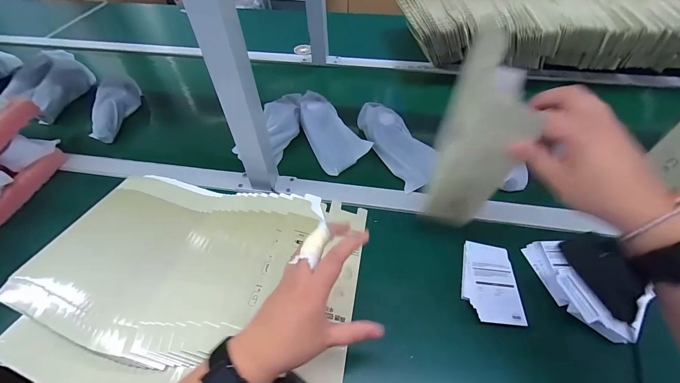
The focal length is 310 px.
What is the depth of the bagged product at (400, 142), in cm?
57.1
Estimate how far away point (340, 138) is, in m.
0.571
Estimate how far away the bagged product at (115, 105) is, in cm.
64.4
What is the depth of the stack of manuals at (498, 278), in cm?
41.1
